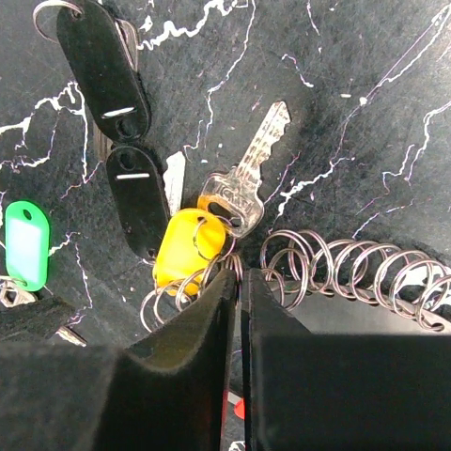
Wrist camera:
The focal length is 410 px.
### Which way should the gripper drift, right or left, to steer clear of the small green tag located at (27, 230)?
Right

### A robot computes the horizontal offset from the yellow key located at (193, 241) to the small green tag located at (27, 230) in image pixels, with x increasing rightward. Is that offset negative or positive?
Negative

